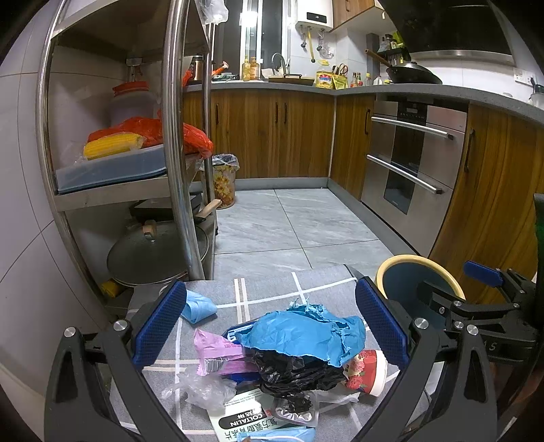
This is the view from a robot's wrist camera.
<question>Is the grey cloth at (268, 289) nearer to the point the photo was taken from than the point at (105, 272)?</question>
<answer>yep</answer>
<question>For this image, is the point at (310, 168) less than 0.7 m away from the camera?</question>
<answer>nope</answer>
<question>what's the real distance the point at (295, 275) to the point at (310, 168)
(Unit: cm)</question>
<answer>122.4 cm</answer>
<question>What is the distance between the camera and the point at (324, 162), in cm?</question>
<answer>152.4 cm</answer>
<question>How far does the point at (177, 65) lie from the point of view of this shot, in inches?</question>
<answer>9.5 in</answer>
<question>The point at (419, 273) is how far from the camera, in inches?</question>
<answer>17.8 in</answer>
